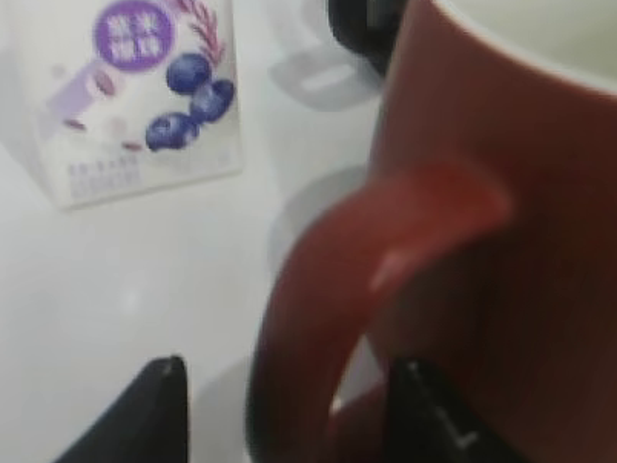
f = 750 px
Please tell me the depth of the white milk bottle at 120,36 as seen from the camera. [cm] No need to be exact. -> Maybe 18 centimeters.
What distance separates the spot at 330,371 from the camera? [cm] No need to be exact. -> About 10 centimeters.
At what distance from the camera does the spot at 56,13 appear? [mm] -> The camera is 168 millimeters from the spot at 56,13.
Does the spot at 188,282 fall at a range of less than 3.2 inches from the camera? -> no
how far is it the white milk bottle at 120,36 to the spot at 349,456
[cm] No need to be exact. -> It's about 11 centimeters.
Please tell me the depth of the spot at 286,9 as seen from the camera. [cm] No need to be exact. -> Close to 30 centimeters.
